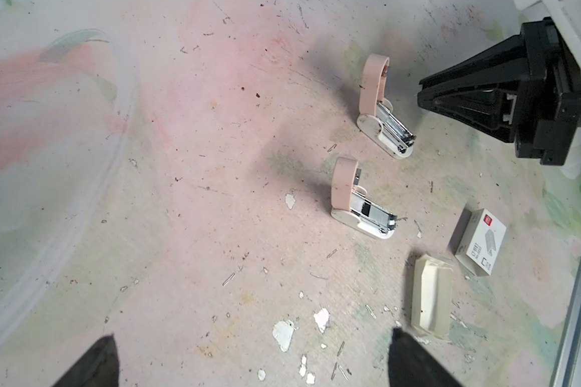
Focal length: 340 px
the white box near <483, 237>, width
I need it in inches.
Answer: 1.5in
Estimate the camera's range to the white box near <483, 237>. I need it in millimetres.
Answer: 335mm
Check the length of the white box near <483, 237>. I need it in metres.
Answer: 0.059m
